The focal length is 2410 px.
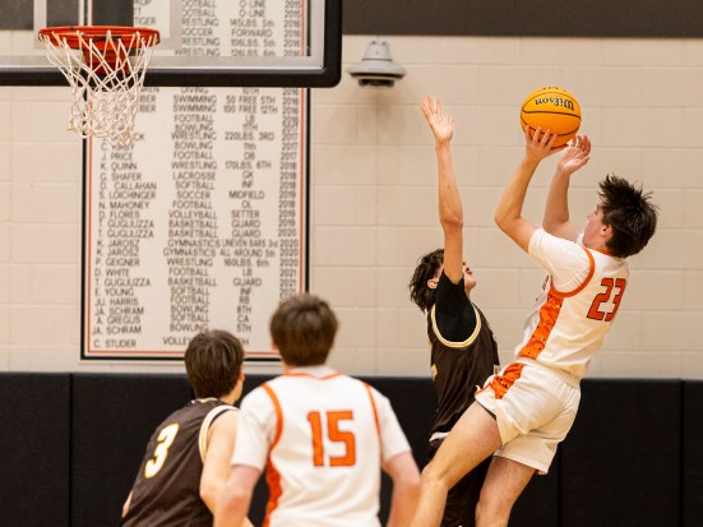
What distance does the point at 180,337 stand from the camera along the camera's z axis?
13249 mm

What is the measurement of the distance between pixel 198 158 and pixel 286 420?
6.55 m

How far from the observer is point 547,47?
13.2m

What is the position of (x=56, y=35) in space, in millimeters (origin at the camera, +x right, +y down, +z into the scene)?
(-1275, -988, 10423)

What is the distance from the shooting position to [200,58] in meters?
10.8

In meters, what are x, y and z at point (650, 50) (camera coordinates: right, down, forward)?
(1.64, -1.17, 13.25)

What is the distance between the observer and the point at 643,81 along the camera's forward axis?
13.2 metres

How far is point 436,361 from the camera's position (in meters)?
10.4

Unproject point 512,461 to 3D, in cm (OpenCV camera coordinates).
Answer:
(69, 85, 1040)

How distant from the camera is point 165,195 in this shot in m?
13.2

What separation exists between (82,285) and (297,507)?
6740mm

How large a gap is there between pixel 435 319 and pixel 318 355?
126 inches

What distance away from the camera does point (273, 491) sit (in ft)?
22.4

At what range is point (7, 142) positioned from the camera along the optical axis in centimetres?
1330

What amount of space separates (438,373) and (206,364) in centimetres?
270

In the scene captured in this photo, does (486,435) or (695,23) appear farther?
(695,23)

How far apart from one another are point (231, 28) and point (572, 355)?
328 cm

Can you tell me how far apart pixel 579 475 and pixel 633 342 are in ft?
2.62

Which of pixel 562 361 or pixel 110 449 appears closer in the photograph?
pixel 562 361

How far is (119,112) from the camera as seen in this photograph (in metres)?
11.5

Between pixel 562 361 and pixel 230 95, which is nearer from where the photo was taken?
pixel 562 361
